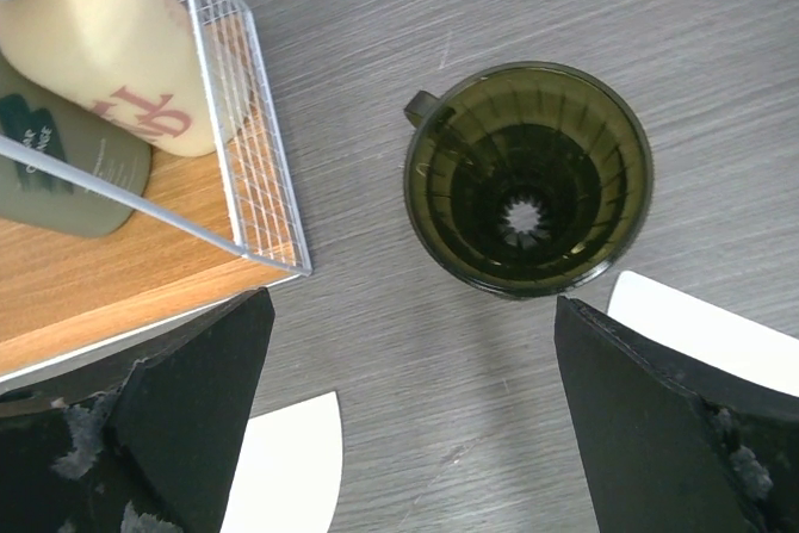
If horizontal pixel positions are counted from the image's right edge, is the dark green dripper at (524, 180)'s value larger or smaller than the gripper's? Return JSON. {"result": "smaller"}
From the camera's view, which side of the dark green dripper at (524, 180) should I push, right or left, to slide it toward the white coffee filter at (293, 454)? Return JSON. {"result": "right"}
